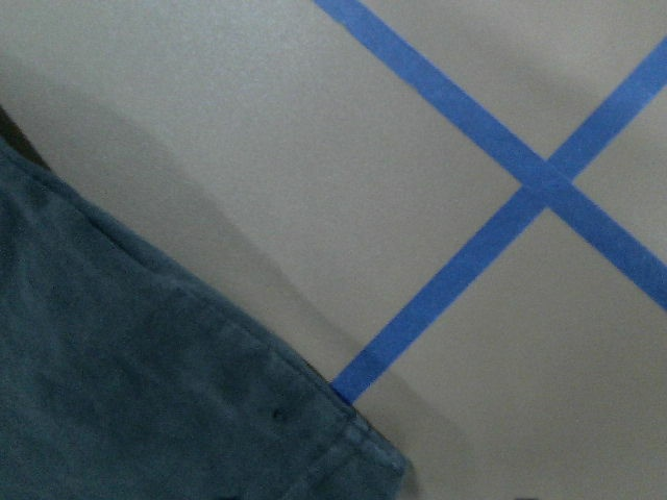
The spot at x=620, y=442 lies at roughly 14.9 centimeters from the camera.
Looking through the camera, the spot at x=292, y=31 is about 17.3 centimeters away.
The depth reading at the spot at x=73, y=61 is 19.0 centimeters.
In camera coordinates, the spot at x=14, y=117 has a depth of 19.5 centimeters.
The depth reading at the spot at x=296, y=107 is 17.2 centimeters.
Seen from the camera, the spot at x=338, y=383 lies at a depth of 16.7 centimeters.
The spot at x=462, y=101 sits 16.1 centimeters from the camera.
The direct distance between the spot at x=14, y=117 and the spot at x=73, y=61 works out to 3.4 centimeters.
